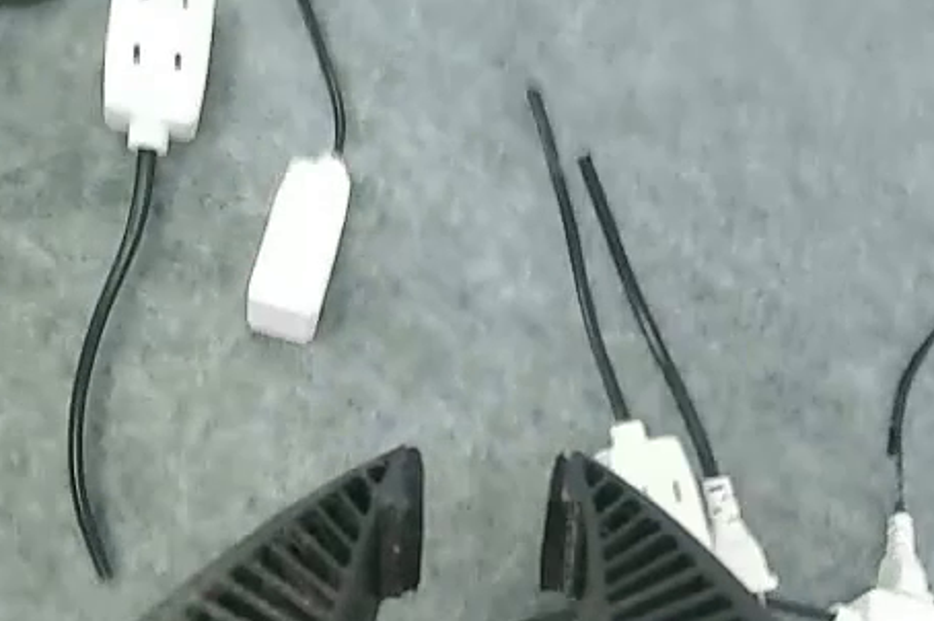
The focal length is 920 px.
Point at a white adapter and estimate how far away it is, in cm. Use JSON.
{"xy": [307, 216], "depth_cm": 27.9}
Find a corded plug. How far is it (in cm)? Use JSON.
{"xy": [161, 15], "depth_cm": 28.9}
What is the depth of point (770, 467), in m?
0.34
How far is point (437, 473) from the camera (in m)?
0.30
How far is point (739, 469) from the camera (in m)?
0.34
